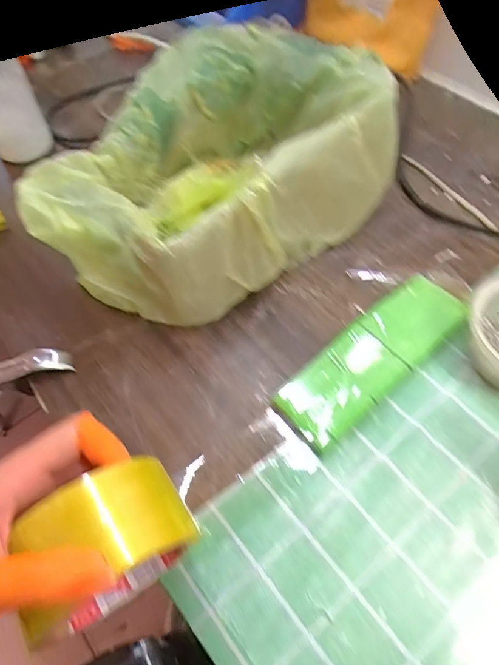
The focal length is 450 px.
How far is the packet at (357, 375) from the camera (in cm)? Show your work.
Endpoints: (292, 429), (442, 288)
Real size ≈ 16.8 cm
Apparent size = √((442 - 292)² + (429 - 288)²) = 206 px
Distance = focal length · real size / apparent size = 450 · 16.8 / 206 = 36.7 cm
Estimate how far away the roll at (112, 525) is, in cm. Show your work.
Endpoints: (18, 614), (190, 511)
Real size ≈ 11.1 cm
Apparent size = √((190 - 18)² + (614 - 511)²) = 200 px
Distance = focal length · real size / apparent size = 450 · 11.1 / 200 = 25.0 cm
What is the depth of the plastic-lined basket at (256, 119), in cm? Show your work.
Endpoints: (90, 296), (365, 51)
Real size ≈ 34.0 cm
Apparent size = √((365 - 90)² + (296 - 51)²) = 368 px
Distance = focal length · real size / apparent size = 450 · 34.0 / 368 = 41.6 cm
